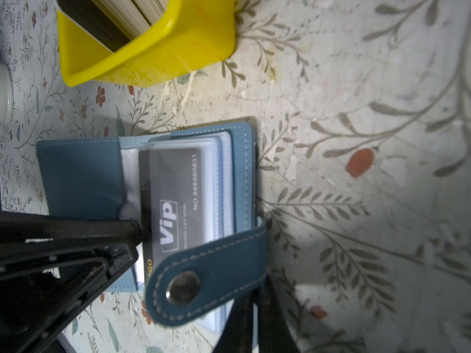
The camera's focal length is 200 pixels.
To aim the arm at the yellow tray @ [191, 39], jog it 26 millimeters left and 96 millimeters up.
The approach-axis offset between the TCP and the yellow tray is 25 millimeters.
